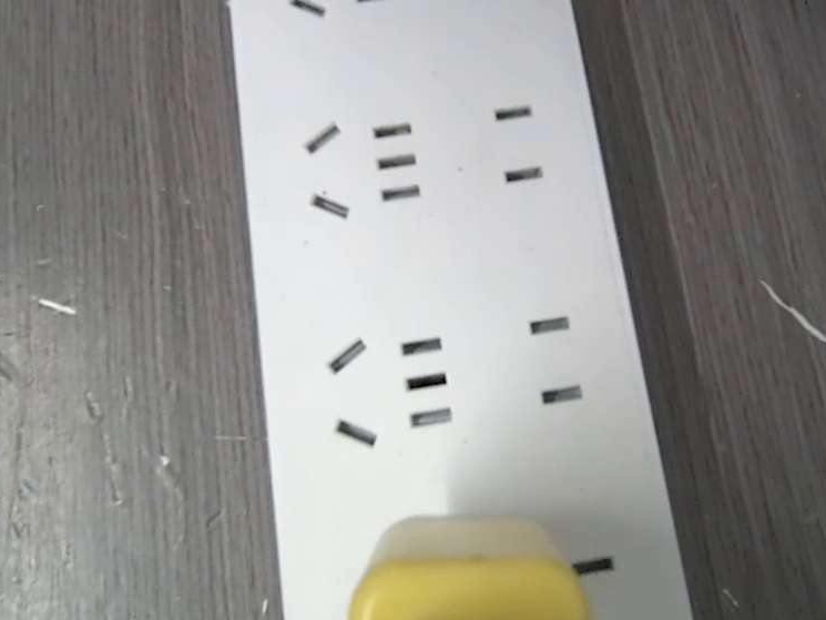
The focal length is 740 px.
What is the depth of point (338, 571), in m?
0.131
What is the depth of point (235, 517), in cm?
16.1
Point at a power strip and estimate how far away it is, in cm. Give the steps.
Pixel: (447, 328)
Endpoints: (265, 406), (634, 335)
Span in pixels = √((634 − 265)² + (406 − 335)²) = 376 px
Real span ≈ 7.1 cm
Distance = focal length × real span ÷ span in pixels = 740 × 7.1 ÷ 376 = 14.0 cm
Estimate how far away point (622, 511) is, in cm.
13.7
